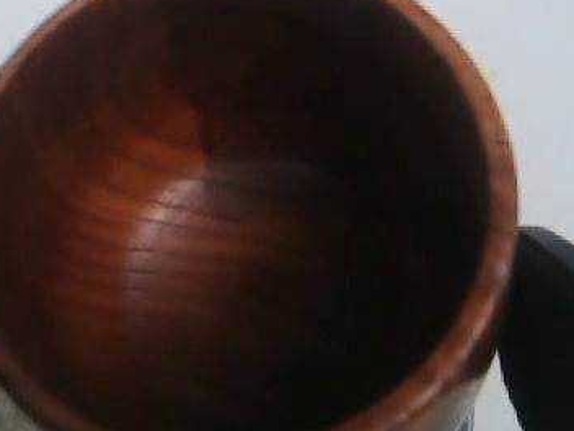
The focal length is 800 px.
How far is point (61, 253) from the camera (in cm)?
12.7
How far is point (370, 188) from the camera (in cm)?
13.8
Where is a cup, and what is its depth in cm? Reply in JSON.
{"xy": [234, 198], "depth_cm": 14.4}
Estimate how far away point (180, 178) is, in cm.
14.5
